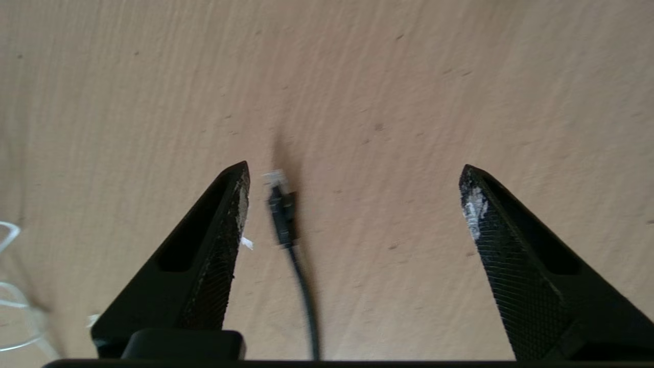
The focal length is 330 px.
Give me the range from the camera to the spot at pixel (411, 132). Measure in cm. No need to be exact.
17 cm
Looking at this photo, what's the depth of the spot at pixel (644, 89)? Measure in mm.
142 mm
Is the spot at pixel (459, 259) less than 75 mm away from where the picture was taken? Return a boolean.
false
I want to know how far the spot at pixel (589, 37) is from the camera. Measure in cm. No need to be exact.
15 cm
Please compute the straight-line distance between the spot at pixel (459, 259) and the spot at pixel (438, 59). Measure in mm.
102 mm
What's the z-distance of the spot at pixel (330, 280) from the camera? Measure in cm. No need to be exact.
19 cm
